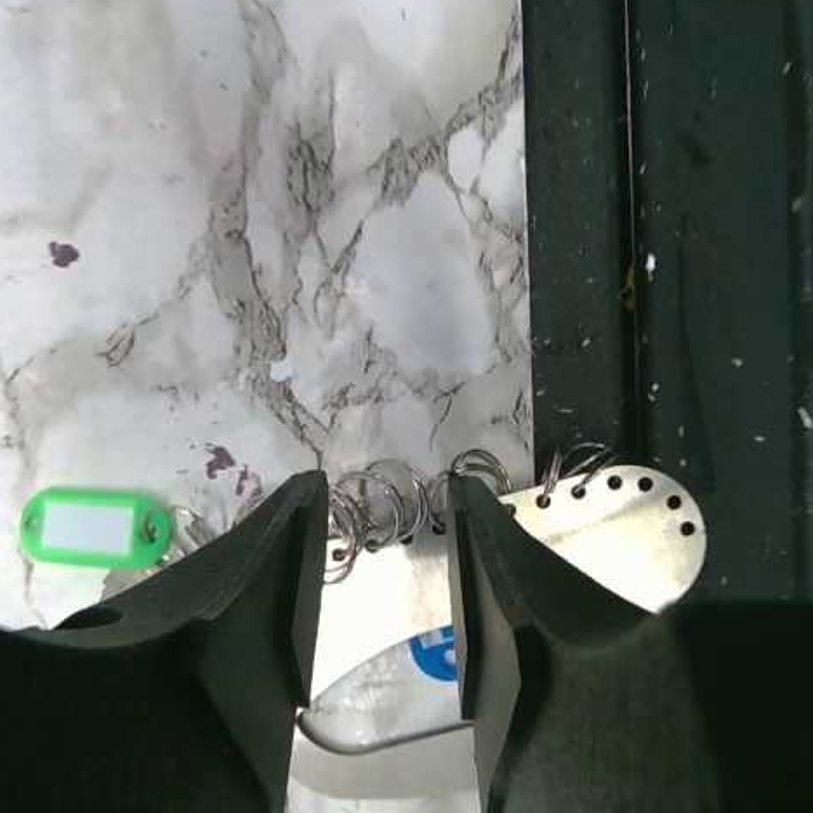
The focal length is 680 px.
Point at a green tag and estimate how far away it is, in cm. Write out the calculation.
Location: (120, 530)
Edges: (93, 564), (99, 490)
Size in the image = √((99 - 93)² + (564 - 490)²) = 74 px
Physical size ≈ 2.3 cm
Depth = focal length · physical size / size in the image = 680 · 2.3 / 74 = 21.1 cm
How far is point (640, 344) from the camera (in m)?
0.194
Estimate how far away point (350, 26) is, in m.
0.194
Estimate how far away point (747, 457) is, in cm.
19.0
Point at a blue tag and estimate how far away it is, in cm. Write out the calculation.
Location: (433, 648)
Edges: (430, 633), (435, 678)
Size in the image = √((435 - 430)² + (678 - 633)²) = 45 px
Physical size ≈ 1.4 cm
Depth = focal length · physical size / size in the image = 680 · 1.4 / 45 = 21.2 cm
